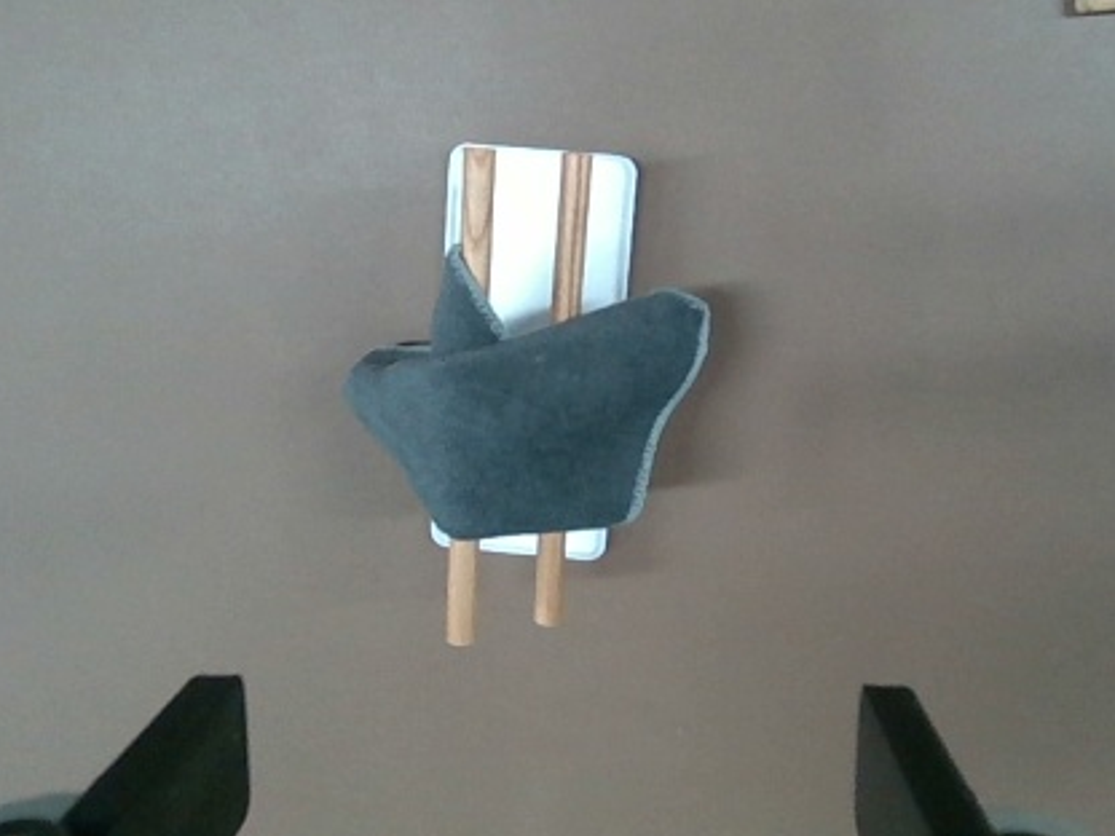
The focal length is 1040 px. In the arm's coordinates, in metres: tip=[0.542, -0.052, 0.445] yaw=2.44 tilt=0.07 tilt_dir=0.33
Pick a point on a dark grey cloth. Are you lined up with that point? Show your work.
Dark grey cloth: at (532, 432)
Where the gripper would land: (623, 384)
Gap right in the picture ≈ -0.042 m
Gap up in the picture ≈ -0.022 m
Picture right, in the arm's axes = (cos(yaw), sin(yaw)) = (cos(2.44), sin(2.44)) = (-0.764, 0.645)
Picture up, in the arm's axes = (-sin(yaw), cos(yaw)) = (-0.645, -0.764)
Move = gap right × picture right + gap up × picture up = -0.042 × (-0.764, 0.645) + (-0.022) × (-0.645, -0.764) = (0.046, -0.010) m
New position = tip + move = (0.542, -0.052) + (0.046, -0.010) = (0.588, -0.062) m
Distance to move = √(0.046² + (-0.010)²) = 0.047 m
Lined up (within 0.02 m)? 0.047 ≥ 0.02, so no
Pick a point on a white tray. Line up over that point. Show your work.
White tray: at (532, 172)
Where the gripper would land: (623, 384)
Gap right in the picture ≈ -0.050 m
Gap up in the picture ≈ 0.098 m
Picture right, in the arm's axes = (cos(yaw), sin(yaw)) = (cos(2.44), sin(2.44)) = (-0.764, 0.645)
Picture up, in the arm's axes = (-sin(yaw), cos(yaw)) = (-0.645, -0.764)
Move = gap right × picture right + gap up × picture up = -0.050 × (-0.764, 0.645) + 0.098 × (-0.645, -0.764) = (-0.025, -0.107) m
New position = tip + move = (0.542, -0.052) + (-0.025, -0.107) = (0.517, -0.159) m
Distance to move = √((-0.025)² + (-0.107)²) = 0.110 m
Already lined up (within 0.02 m)? 0.110 ≥ 0.02, so no
